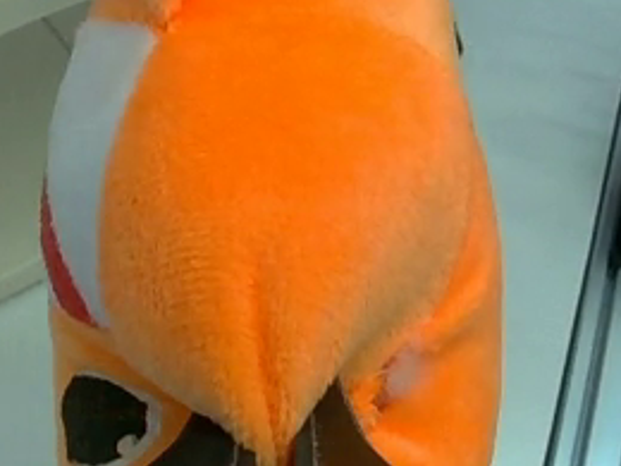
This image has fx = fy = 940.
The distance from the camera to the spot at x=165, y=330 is 11.6 centimetres.
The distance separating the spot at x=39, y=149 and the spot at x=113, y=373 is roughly 52.8 centimetres.
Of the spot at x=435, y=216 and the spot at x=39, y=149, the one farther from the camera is the spot at x=39, y=149.
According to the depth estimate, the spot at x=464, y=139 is 14.9 centimetres from the camera.
